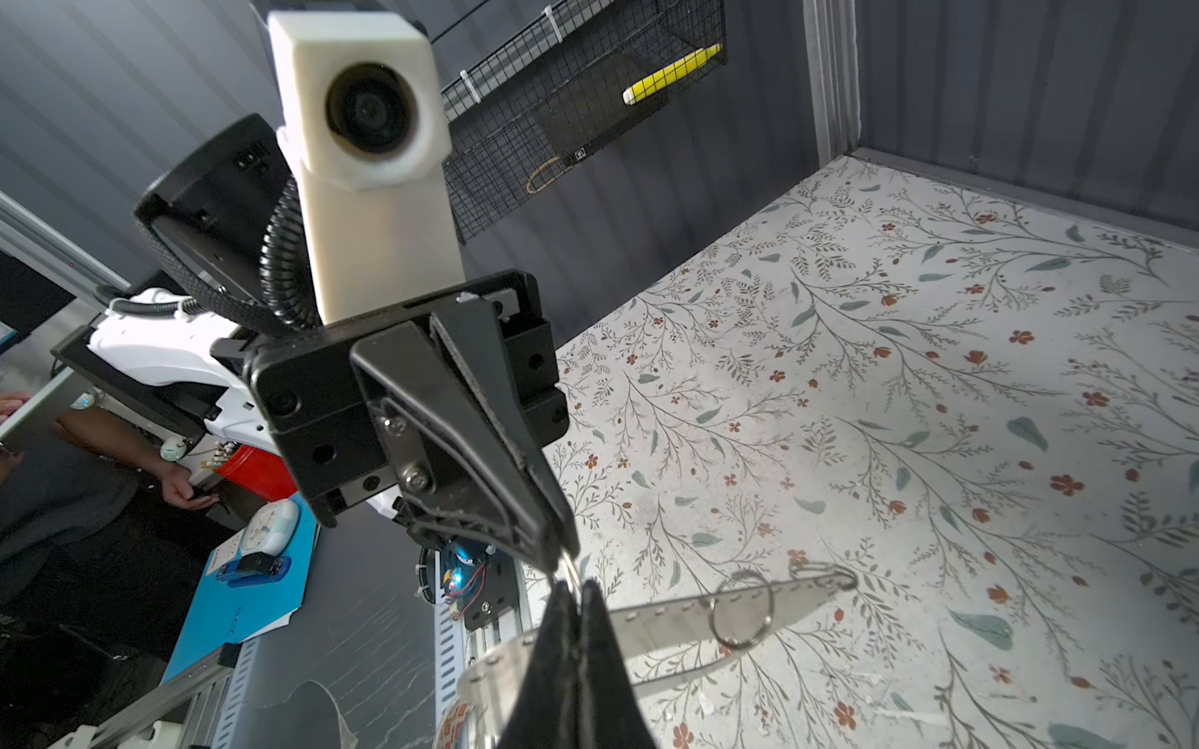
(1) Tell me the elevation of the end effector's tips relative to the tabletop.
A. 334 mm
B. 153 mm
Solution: A
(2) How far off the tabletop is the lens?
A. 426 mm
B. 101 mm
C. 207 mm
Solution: A
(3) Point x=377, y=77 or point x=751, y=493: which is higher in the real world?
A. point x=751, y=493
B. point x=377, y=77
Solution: B
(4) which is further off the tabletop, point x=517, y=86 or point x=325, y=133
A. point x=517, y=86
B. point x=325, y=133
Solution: B
